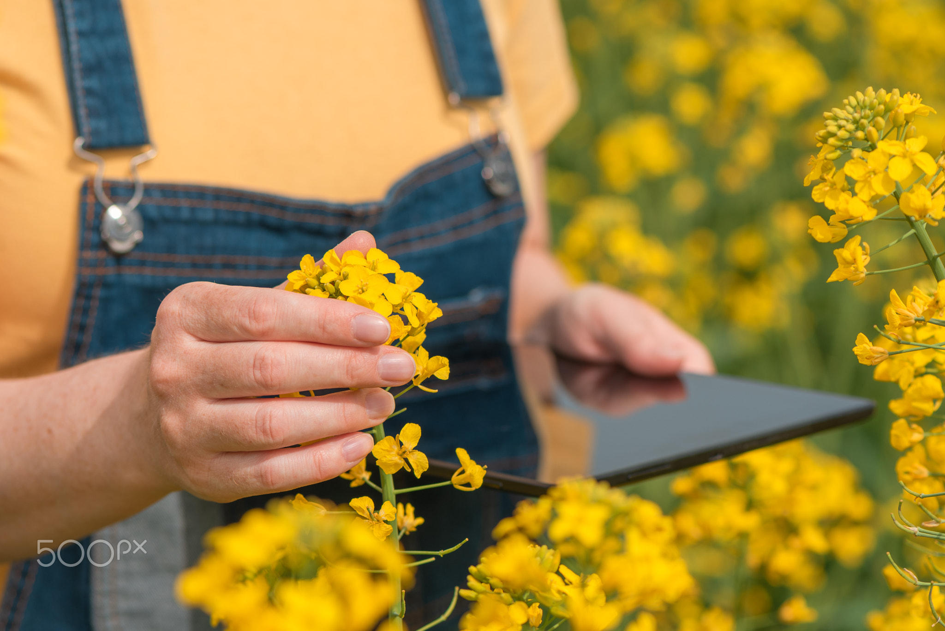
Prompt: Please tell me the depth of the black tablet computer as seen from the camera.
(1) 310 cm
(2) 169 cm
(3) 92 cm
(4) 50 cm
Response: 4

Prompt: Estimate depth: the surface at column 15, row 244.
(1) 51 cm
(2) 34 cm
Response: 1

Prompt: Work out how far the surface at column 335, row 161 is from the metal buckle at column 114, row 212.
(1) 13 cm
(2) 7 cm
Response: 1

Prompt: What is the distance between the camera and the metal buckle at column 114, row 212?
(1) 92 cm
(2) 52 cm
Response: 2

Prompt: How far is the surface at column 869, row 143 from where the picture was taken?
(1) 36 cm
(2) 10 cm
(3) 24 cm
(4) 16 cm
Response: 1

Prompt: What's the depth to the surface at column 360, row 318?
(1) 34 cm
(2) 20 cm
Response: 1

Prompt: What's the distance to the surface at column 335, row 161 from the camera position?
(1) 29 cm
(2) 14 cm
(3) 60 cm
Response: 3

